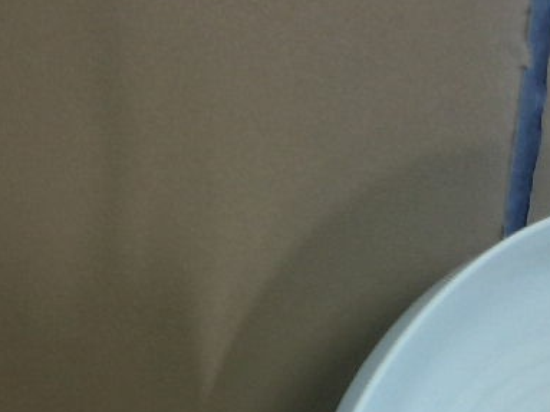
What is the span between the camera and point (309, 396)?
0.544 feet

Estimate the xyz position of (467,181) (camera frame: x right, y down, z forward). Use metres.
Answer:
(0.052, -0.007, 0.185)

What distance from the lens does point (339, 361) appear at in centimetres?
16.9

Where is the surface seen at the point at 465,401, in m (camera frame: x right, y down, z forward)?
(0.050, 0.051, 0.173)

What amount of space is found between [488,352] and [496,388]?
0.036 ft

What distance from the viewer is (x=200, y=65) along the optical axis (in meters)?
0.154

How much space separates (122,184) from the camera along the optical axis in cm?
14.7

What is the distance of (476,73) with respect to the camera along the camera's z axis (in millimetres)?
185

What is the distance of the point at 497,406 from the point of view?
0.177 metres

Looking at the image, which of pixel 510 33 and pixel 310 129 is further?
pixel 510 33

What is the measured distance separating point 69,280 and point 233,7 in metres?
0.072

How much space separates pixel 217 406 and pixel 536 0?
0.462 ft

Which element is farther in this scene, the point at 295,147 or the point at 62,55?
the point at 295,147

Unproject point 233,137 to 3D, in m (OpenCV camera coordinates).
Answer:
(-0.010, -0.016, 0.157)

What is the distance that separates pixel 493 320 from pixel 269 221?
6.4cm

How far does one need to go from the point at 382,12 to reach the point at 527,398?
0.360ft

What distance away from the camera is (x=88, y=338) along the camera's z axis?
145mm

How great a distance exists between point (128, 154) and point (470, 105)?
94 millimetres

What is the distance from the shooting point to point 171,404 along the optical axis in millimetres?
152

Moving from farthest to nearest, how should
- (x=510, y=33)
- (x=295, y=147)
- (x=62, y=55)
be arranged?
(x=510, y=33)
(x=295, y=147)
(x=62, y=55)

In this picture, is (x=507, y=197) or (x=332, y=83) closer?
(x=332, y=83)

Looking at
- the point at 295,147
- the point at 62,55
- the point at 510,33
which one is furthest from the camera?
the point at 510,33

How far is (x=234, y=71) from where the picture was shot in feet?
0.516
